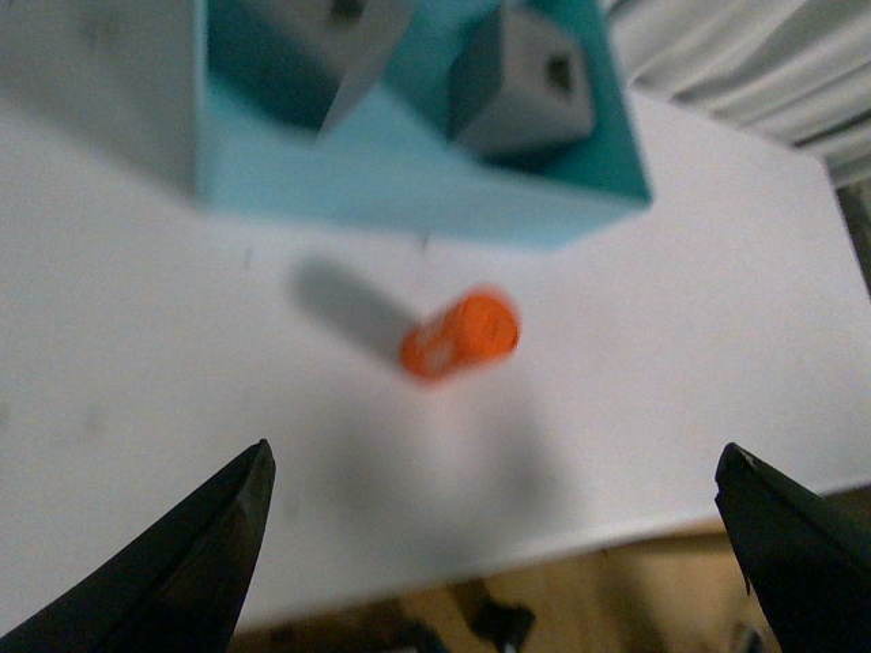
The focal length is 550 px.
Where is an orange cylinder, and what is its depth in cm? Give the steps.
Location: (472, 333)
Edges: (442, 311), (478, 365)
Size in the image = √((478 − 442)² + (365 − 311)²) = 65 px
Physical size ≈ 3.9 cm
Depth = focal length × physical size / size in the image = 550 × 3.9 / 65 = 33.0 cm
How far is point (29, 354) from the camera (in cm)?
28.0
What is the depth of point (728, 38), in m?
0.55
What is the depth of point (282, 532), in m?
0.31
